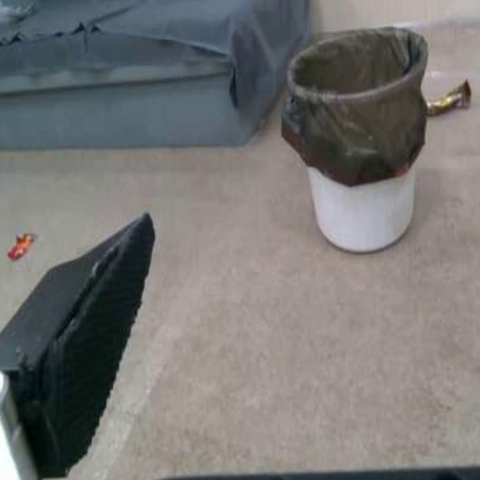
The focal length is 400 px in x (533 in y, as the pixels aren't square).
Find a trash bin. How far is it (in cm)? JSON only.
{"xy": [356, 110], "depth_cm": 59.4}
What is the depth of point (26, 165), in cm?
126.9
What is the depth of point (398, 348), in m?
0.573
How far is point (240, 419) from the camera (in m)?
0.537
